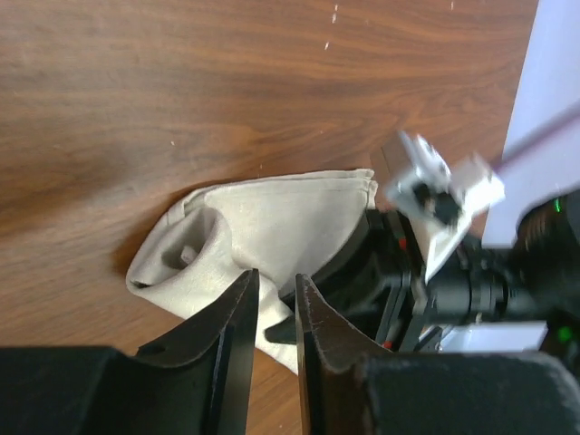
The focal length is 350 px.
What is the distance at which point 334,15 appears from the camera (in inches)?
9.80

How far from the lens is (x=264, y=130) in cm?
23.8

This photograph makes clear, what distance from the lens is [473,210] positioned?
0.178 meters

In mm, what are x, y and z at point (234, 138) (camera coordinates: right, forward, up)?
(-39, 224, 52)

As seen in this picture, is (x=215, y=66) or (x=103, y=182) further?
(x=215, y=66)

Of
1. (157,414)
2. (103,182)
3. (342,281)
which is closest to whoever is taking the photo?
(157,414)

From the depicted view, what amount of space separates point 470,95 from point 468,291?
31.6 centimetres

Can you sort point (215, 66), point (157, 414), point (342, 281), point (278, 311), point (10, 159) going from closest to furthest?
point (157, 414) < point (10, 159) < point (215, 66) < point (342, 281) < point (278, 311)

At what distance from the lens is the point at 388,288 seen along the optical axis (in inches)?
8.21

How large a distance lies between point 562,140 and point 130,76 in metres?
0.656

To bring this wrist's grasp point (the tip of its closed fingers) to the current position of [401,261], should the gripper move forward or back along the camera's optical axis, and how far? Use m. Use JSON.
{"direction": "forward", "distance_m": 0.063}

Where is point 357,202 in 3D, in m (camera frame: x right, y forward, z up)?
(0.058, 0.334, 0.017)

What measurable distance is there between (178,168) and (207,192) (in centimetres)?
2.4

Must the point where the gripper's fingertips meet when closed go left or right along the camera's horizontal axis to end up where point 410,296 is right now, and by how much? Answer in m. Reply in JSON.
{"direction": "right", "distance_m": 0.076}

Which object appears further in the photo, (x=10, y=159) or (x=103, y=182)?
(x=103, y=182)

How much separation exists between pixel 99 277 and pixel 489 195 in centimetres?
20.7

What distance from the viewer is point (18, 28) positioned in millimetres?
140

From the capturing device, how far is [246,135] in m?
0.230

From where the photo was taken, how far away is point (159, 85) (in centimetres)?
18.3

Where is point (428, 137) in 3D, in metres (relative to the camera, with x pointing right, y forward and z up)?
(0.150, 0.398, 0.094)

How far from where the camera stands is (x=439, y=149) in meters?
0.425

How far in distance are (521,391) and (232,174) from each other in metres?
0.215

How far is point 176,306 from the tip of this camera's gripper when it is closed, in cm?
8.8

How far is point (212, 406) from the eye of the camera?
0.237 feet

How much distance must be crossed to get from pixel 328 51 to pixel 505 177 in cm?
53.7

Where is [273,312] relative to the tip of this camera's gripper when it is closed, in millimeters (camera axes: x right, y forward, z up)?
(-9, 119, -45)

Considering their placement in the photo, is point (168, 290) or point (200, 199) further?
point (200, 199)
